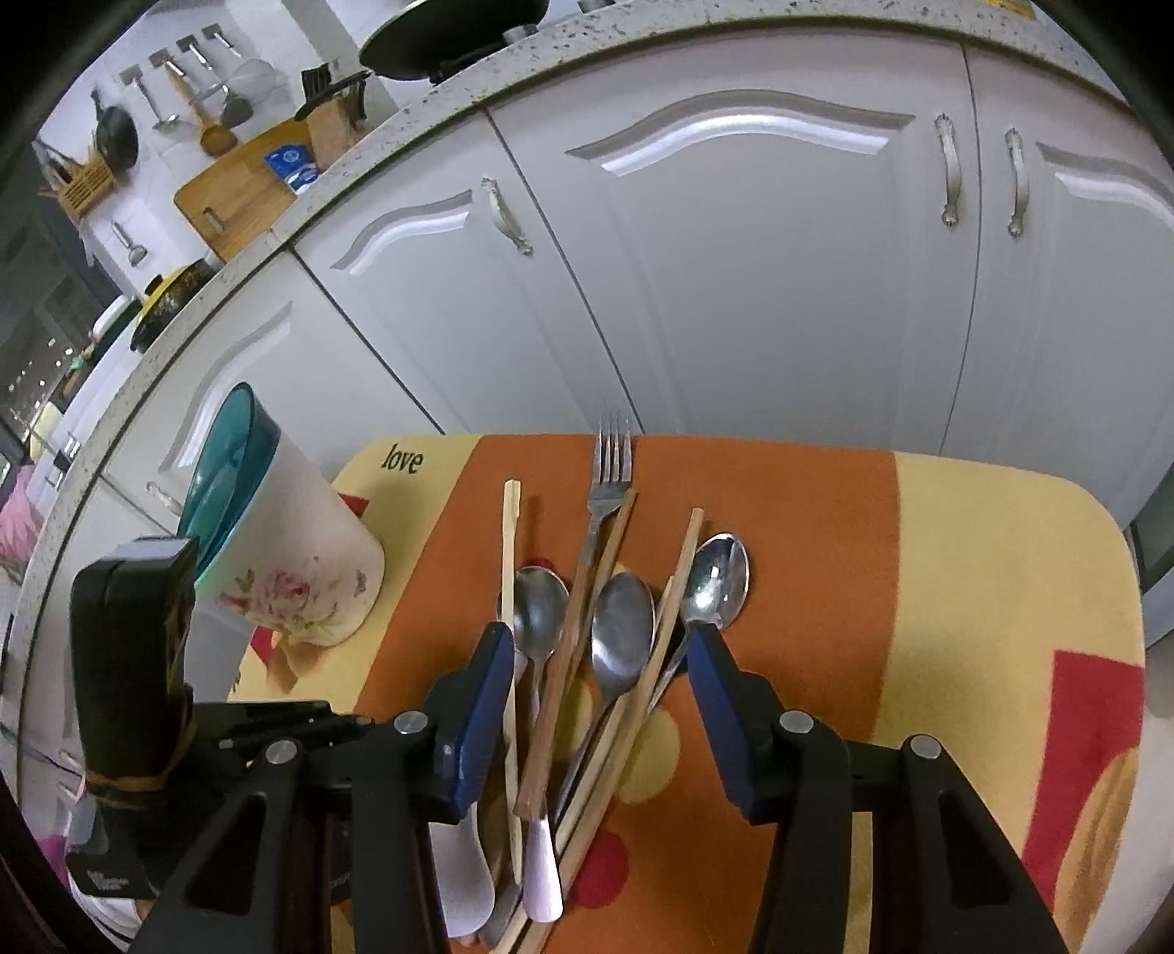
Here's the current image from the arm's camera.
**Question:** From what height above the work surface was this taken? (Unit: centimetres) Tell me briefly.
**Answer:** The lens's height over the work surface is 18 cm.

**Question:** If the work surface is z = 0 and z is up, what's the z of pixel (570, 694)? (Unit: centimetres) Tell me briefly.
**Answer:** Measured up from the work surface, pixel (570, 694) is at 0 cm.

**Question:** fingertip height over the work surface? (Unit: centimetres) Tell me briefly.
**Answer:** To bring its tips level with the work surface, the hand must descend 6 cm.

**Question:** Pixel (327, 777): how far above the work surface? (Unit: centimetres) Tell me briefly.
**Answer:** Relative to the work surface, the height of pixel (327, 777) is 13 cm.

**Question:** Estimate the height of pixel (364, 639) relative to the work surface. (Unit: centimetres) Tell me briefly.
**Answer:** Measured up from the work surface, pixel (364, 639) is at 0 cm.

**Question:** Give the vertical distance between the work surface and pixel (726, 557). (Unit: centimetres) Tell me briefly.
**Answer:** Relative to the work surface, the height of pixel (726, 557) is 2 cm.

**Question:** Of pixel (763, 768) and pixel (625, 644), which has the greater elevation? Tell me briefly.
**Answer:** Of pixel (763, 768) and pixel (625, 644), pixel (763, 768) is higher.

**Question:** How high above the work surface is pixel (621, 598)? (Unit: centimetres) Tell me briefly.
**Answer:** Relative to the work surface, the height of pixel (621, 598) is 2 cm.

